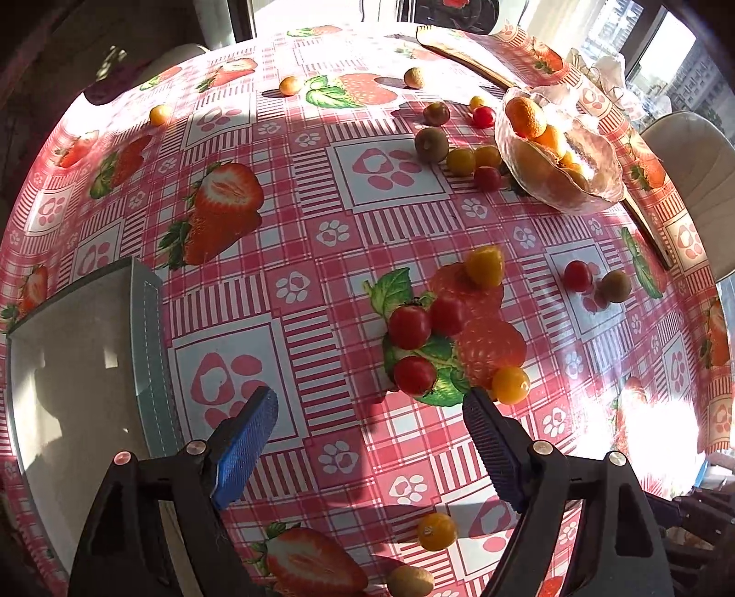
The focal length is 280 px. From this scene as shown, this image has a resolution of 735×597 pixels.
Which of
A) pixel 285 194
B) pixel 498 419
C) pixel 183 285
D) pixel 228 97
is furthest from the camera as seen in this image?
pixel 228 97

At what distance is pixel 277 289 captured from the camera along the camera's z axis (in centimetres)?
15.4

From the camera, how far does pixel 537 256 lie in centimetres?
17.3

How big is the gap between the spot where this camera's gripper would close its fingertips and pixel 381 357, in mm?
22

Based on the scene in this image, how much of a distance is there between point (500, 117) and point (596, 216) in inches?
5.22

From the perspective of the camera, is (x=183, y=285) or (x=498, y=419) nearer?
(x=498, y=419)

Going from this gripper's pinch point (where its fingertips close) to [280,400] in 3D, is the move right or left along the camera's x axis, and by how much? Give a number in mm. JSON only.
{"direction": "left", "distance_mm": 46}

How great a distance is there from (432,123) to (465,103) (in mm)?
71

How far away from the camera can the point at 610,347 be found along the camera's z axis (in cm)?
15.9

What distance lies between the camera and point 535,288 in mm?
166

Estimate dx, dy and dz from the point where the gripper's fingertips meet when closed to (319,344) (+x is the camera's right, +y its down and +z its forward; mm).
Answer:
(-27, -19, 17)

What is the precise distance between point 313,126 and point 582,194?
0.212 meters

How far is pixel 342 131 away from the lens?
0.638 feet

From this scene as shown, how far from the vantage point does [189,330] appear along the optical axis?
0.471 ft

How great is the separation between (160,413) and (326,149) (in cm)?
20.6

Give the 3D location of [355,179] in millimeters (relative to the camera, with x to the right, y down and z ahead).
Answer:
(-10, -92, 180)

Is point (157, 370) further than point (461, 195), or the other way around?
point (461, 195)

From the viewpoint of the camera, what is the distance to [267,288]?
6.07 inches

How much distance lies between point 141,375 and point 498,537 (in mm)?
221

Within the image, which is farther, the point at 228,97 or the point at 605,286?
the point at 228,97

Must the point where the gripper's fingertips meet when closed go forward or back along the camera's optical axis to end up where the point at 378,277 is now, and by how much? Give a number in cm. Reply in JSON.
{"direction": "forward", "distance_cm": 2.9}

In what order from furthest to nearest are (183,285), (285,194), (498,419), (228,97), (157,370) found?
(228,97) > (285,194) > (183,285) > (157,370) > (498,419)

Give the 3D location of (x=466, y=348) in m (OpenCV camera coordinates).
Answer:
(0.054, 0.020, 0.152)

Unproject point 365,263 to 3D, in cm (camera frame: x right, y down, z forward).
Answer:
(-0.3, -2.9, 16.2)

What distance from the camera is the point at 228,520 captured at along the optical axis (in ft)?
0.375

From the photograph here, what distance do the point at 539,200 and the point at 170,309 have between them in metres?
0.285

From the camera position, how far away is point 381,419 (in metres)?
0.139
